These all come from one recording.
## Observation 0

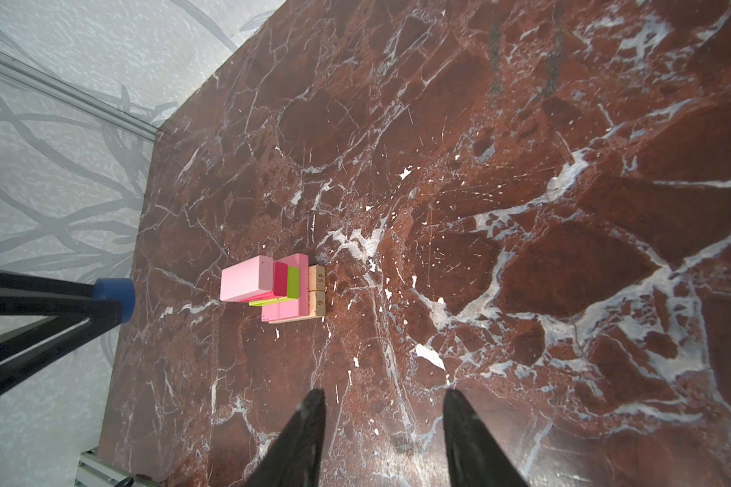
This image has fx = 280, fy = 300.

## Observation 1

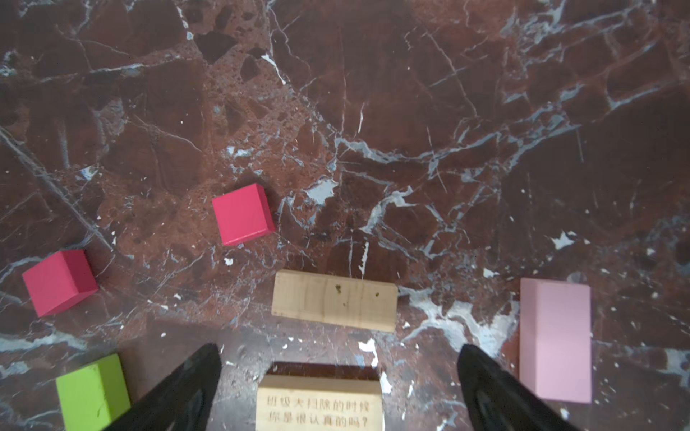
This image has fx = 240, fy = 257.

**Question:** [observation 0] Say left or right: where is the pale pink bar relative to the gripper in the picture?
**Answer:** left

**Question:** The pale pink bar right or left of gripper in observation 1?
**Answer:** right

